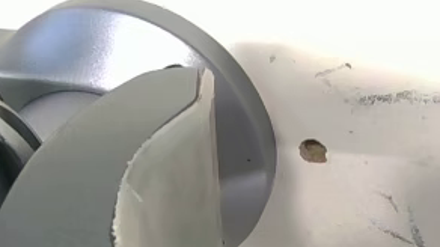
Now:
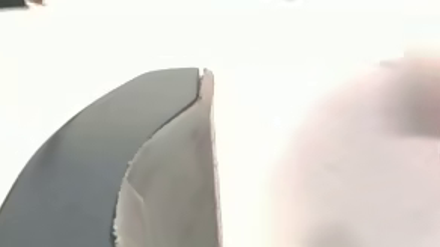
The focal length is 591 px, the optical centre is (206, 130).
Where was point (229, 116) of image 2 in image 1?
out of view
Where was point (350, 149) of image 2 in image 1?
out of view
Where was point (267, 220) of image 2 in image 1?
out of view
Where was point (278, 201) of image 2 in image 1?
out of view
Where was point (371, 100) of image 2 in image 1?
out of view
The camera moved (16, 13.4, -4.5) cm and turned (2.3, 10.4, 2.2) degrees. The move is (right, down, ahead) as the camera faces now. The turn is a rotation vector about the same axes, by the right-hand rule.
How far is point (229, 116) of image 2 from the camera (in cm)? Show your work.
Match in image 1: out of view, so can't triangulate
Estimated depth ≈ 26.9 cm
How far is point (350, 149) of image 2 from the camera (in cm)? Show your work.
Match in image 1: out of view, so can't triangulate
Estimated depth ≈ 26.6 cm
